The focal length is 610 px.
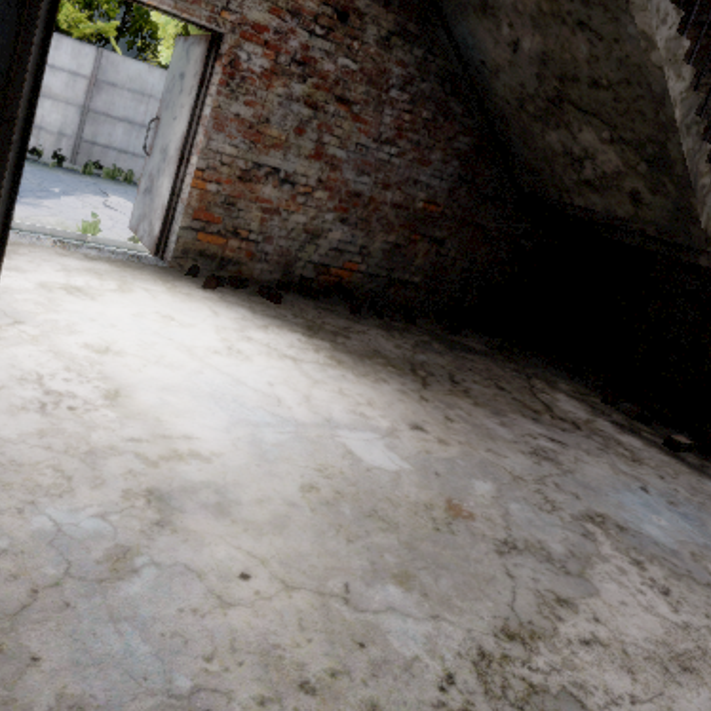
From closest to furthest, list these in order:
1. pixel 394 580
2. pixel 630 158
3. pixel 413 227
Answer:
pixel 394 580, pixel 630 158, pixel 413 227

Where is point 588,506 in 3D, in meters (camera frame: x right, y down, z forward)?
(1.28, 0.80, 3.70)

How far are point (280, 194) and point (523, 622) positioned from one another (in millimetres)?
4429

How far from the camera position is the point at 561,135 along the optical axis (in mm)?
6015

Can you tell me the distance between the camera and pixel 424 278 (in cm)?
731

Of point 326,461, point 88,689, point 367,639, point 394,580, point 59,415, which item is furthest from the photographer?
point 326,461

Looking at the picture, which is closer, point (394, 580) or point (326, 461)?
point (394, 580)

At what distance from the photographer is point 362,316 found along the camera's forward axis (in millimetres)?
6191

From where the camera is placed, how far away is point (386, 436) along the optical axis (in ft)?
12.0

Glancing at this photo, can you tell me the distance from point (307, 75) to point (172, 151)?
59.7 inches

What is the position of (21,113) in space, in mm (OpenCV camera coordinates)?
(-557, -404, 920)

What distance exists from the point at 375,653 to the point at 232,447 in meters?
1.16

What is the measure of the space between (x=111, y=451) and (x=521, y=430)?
2951 mm

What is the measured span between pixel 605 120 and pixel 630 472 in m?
3.05

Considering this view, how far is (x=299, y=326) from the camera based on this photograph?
16.9 feet

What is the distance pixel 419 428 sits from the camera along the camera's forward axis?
3.92 meters

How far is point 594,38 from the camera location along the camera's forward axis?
15.6ft

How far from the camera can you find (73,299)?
3968 mm

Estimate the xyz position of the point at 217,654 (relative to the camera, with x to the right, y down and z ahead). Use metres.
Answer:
(-0.40, 0.82, 1.84)

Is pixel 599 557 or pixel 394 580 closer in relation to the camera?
pixel 394 580

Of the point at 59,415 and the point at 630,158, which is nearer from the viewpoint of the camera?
the point at 59,415

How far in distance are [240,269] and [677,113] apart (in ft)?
13.1

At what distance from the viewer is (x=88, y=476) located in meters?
2.34
